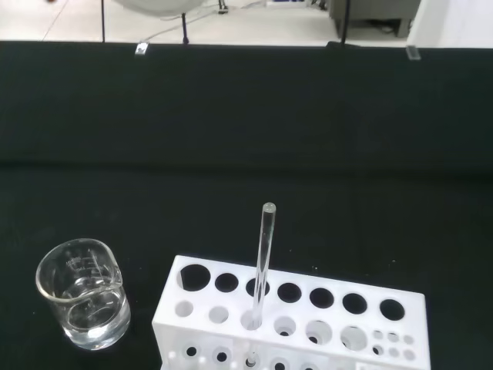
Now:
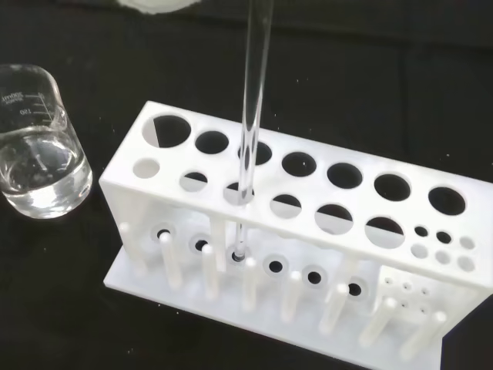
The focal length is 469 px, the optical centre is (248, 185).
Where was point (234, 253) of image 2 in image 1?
[247, 360]
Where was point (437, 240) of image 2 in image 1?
[388, 340]
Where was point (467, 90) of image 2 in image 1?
[402, 206]
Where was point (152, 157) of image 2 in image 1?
[187, 299]
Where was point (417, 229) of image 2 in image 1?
[374, 333]
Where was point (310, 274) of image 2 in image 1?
[306, 369]
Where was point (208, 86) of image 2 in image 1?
[208, 223]
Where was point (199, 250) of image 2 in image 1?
[221, 361]
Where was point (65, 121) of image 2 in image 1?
[120, 278]
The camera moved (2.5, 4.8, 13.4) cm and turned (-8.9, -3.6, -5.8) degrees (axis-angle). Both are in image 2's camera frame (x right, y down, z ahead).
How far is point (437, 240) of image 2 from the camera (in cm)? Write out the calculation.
Match in image 1: (388, 340)
Lens distortion: small
Without the rotation = (388, 340) rotated by (8.9, 3.6, 5.8) degrees = (402, 279)
Parallax in y = 279 - 240 = 39 px
Pixels from centre = 279 - 185 = 94 px
Depth = (focal length * move down - pixels from centre * move ahead) / parallax = (469 * 4.8 - 94 * 13.4) / 39 = (2251.2 - 1259.6) / 39 = 991.6 / 39 = 25.4 cm
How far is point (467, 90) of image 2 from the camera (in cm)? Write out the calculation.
Match in image 1: (402, 206)
Lens distortion: small
Without the rotation = (402, 206) rotated by (8.9, 3.6, 5.8) degrees = (437, 150)
Parallax in y = 150 - 90 = 60 px
Pixels from centre = 150 - 185 = -35 px
Depth = (focal length * move down - pixels from centre * move ahead) / parallax = (469 * 4.8 - (-35) * 13.4) / 60 = (2251.2 - (-469)) / 60 = 2720.2 / 60 = 45.3 cm
